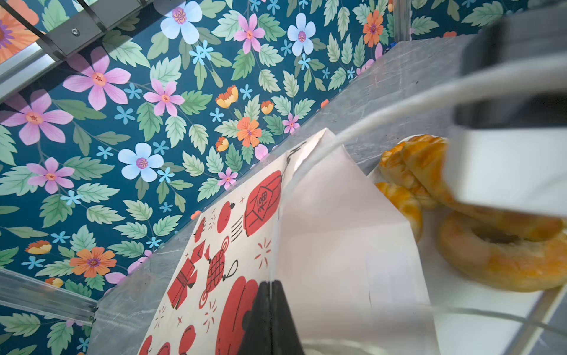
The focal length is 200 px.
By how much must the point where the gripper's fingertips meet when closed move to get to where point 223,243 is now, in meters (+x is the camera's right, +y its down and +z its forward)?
(-0.037, -0.005, 0.061)

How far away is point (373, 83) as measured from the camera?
552 millimetres

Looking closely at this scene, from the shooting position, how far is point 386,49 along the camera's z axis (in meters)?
0.66

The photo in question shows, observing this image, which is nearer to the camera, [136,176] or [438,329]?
[438,329]

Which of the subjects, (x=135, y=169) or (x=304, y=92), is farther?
(x=304, y=92)

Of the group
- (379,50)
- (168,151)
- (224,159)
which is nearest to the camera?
(168,151)

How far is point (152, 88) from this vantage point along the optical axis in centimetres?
41.6

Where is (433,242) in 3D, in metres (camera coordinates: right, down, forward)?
(0.210, 0.076, 0.256)

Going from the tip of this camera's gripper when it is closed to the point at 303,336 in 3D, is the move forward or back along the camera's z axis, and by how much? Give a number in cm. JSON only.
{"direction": "forward", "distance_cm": 7.3}

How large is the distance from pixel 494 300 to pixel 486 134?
0.26m

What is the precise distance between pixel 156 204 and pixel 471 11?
93.7 centimetres

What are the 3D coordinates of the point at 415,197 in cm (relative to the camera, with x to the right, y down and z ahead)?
(19.1, 2.1, 26.4)

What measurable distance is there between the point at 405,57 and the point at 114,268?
95.6 cm

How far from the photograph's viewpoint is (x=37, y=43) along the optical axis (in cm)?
29.6

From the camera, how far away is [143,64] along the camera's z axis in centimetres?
39.6

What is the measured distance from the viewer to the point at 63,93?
357mm

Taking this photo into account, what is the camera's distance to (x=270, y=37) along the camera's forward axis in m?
0.49

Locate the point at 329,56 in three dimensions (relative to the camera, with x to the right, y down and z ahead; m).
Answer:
(0.168, -0.336, 0.579)

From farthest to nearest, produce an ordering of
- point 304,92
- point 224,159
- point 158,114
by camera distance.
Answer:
1. point 304,92
2. point 224,159
3. point 158,114

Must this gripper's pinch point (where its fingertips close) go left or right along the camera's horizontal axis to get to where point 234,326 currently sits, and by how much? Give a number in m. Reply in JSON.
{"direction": "left", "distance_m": 0.018}

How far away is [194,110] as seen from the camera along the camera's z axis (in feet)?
1.54

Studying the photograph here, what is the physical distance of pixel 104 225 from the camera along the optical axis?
46.8 cm

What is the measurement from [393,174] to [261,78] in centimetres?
38.1

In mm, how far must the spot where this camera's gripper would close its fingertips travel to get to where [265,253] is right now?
20

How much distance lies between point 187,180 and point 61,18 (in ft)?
1.11

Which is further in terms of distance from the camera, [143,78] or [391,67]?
[391,67]

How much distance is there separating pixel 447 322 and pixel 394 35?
771mm
